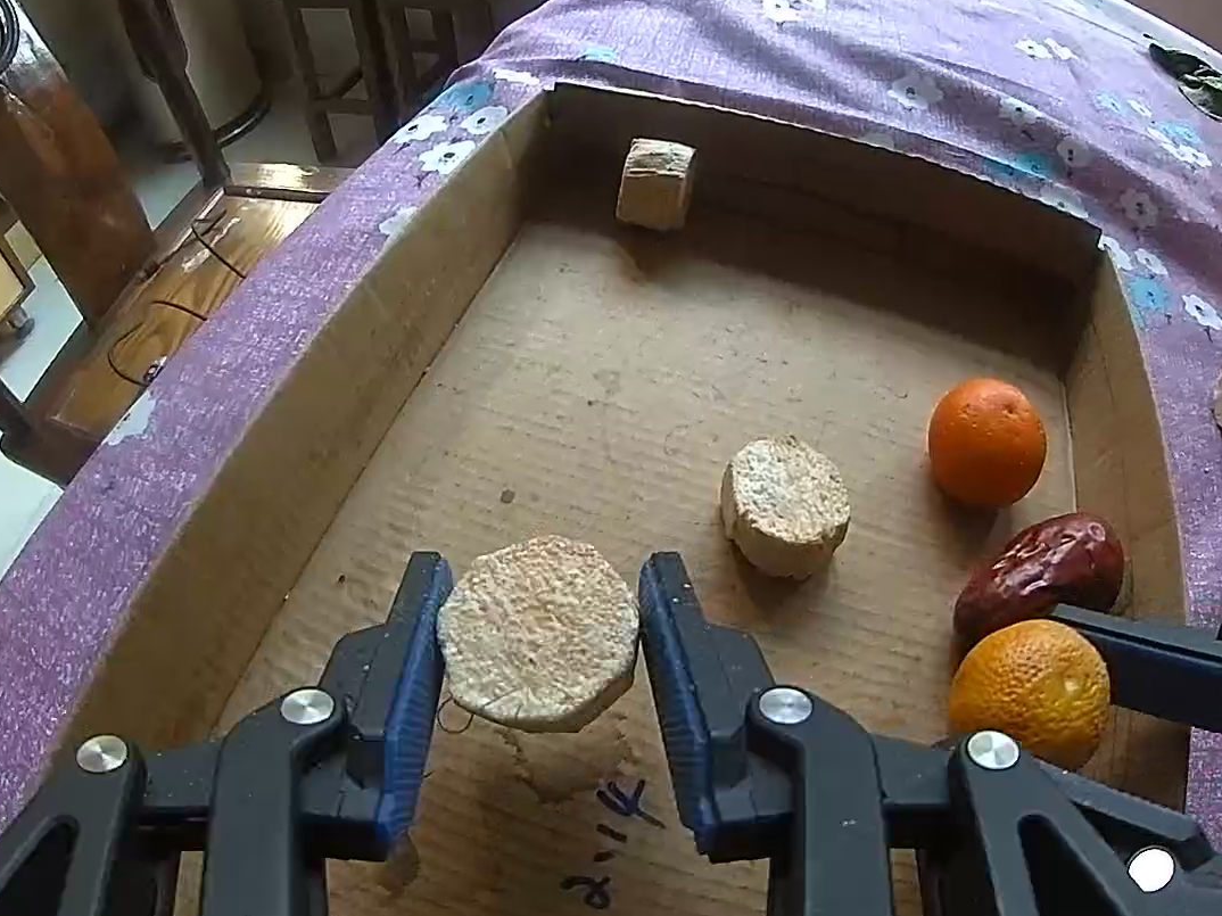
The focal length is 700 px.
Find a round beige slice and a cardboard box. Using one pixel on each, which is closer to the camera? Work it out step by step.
Round beige slice: at (538, 633), depth ≈ 10.2 cm
Cardboard box: at (345, 352), depth ≈ 16.3 cm
Compare the depths: 10.2 < 16.3
Closer to the camera: round beige slice
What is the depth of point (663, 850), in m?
0.115
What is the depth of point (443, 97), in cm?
29.0
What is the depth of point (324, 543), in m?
0.163
